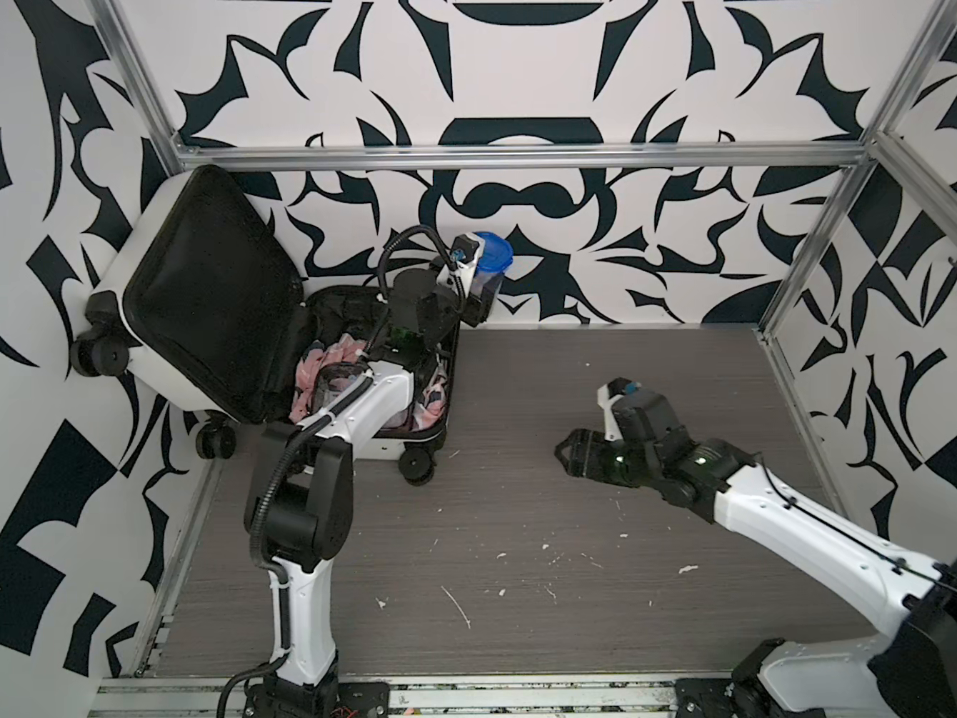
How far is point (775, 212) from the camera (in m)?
1.063
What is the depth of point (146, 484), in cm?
90.2
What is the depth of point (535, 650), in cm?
81.2
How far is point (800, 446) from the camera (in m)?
1.084
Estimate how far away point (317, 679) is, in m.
0.645
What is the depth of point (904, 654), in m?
0.424
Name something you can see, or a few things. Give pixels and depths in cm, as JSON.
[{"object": "aluminium frame rail", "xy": [835, 153], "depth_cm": 97.0}]
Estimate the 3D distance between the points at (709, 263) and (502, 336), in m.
0.477
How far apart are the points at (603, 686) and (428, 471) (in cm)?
43.5
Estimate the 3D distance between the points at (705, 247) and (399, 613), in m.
0.919
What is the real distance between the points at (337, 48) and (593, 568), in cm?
92.0
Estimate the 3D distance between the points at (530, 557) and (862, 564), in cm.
52.1
